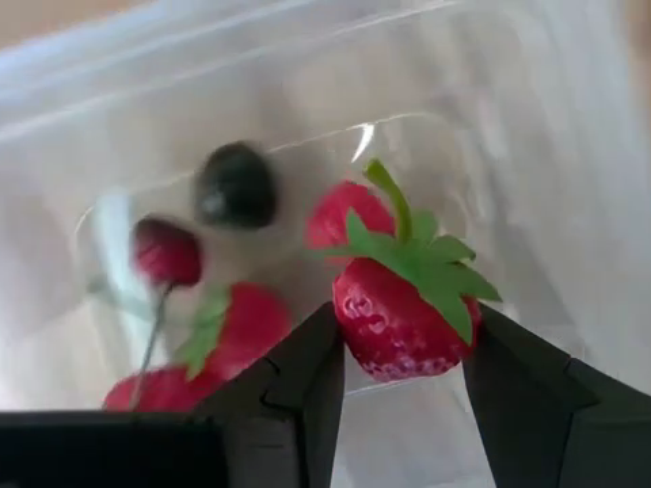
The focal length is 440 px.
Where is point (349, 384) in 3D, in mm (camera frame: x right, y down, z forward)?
(8, 46, 143)

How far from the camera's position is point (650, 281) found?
0.12m

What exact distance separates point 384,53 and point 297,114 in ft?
0.11

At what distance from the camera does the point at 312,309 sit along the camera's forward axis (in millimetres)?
143

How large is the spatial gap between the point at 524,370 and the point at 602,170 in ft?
0.29

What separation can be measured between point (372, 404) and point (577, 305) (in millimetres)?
73

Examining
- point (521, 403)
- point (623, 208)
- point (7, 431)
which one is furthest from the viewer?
point (623, 208)

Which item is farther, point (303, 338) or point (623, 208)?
point (623, 208)

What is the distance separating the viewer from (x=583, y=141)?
0.13m

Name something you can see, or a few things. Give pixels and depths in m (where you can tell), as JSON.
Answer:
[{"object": "glossy red strawberry", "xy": [402, 315], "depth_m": 0.084}, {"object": "clear rounded tupperware", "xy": [552, 231]}]

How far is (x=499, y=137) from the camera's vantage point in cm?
13.1

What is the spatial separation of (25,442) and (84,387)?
0.466 ft

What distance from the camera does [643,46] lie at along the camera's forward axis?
122 mm

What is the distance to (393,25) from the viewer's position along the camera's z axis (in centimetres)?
13.5

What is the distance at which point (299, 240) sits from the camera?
0.14 m

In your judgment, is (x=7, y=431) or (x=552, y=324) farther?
(x=552, y=324)

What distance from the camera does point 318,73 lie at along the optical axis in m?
0.14

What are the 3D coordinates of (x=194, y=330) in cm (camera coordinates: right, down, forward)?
(-4.1, 2.7, 14.4)
